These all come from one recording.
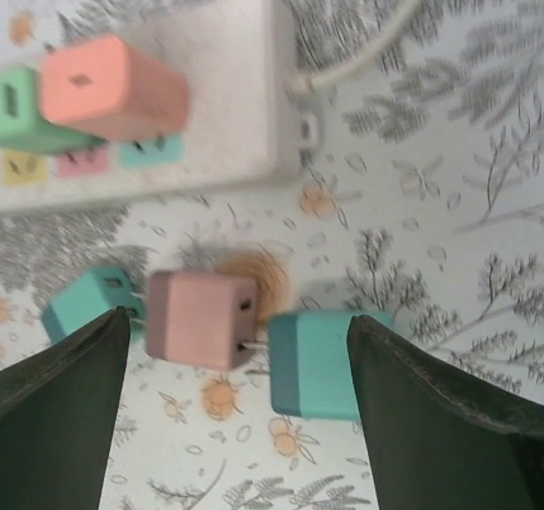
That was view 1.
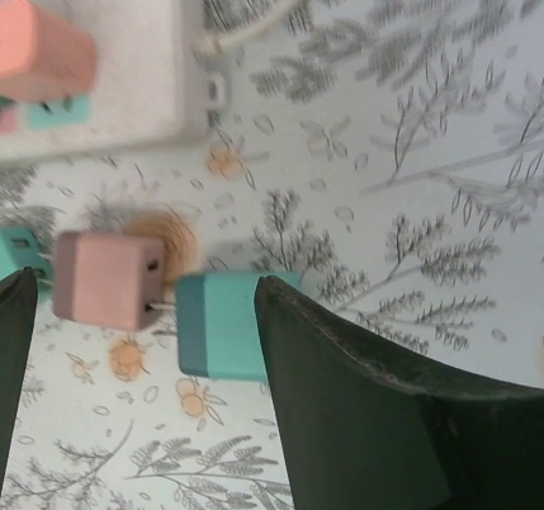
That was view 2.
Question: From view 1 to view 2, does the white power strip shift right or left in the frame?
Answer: left

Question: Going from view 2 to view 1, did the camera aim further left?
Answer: yes

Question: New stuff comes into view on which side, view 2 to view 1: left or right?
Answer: left

